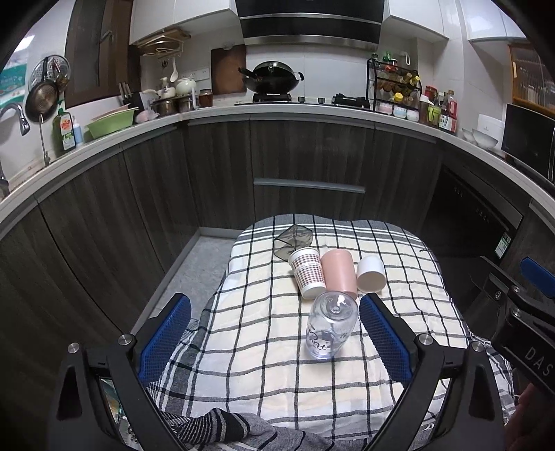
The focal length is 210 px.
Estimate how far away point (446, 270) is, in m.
0.77
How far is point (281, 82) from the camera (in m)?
0.95
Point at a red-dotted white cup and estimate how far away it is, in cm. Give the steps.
Pixel: (308, 272)
Endpoints: (295, 278), (321, 267)
Size in the image = √((321 - 295)² + (278 - 267)²) = 28 px
True size ≈ 5.8 cm
Depth = focal length × true size / size in the image = 210 × 5.8 / 28 = 43.5 cm
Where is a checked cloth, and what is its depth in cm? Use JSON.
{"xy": [278, 364], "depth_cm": 31.4}
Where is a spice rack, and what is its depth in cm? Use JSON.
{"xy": [395, 87], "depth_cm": 96.2}
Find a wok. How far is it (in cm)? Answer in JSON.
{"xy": [272, 78], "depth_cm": 89.7}
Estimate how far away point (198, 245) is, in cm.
134.6
